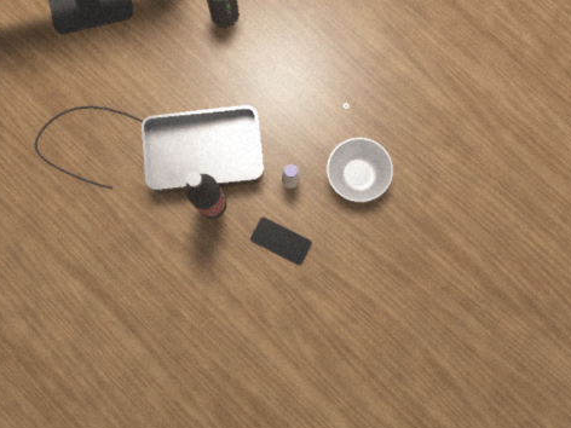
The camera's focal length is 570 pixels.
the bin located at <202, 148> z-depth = 4.8 ft
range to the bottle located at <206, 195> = 4.0 ft
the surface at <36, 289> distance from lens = 4.6 ft
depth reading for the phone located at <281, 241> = 4.7 ft
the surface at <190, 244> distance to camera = 4.7 ft
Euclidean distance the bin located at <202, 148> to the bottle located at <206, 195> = 0.9 ft
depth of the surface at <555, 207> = 4.8 ft
